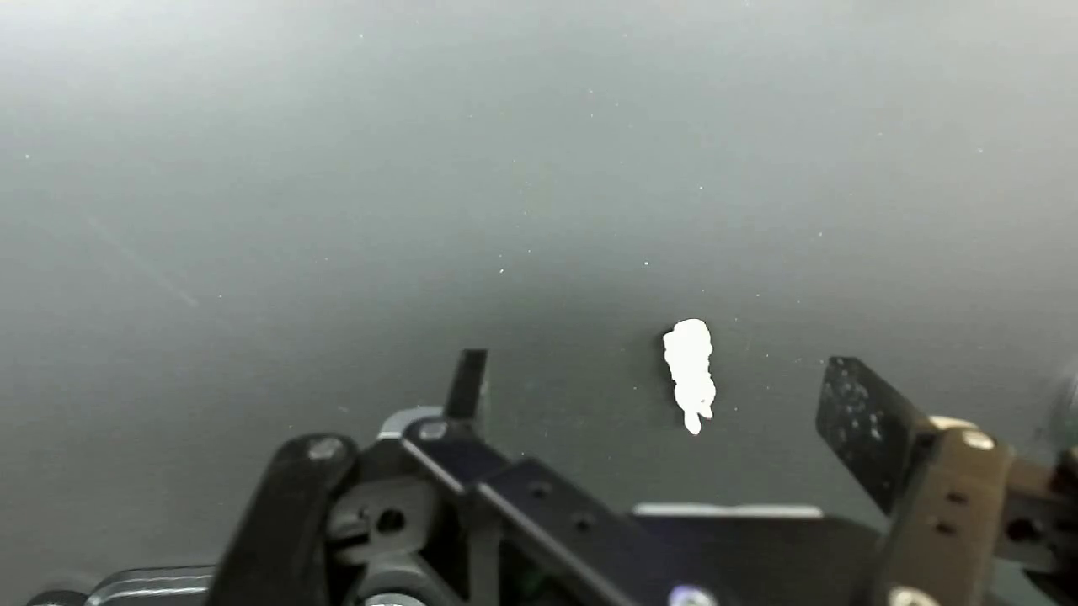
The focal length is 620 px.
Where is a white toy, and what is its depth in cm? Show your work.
Location: (691, 370)
Endpoints: (686, 319), (693, 433)
Apparent size = √((693 − 686)² + (433 − 319)²) = 114 px
Physical size ≈ 10.1 cm
Depth = focal length × physical size / apparent size = 620 × 10.1 / 114 = 54.9 cm
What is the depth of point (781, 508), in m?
0.596
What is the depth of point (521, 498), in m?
0.090
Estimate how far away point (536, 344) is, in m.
0.538
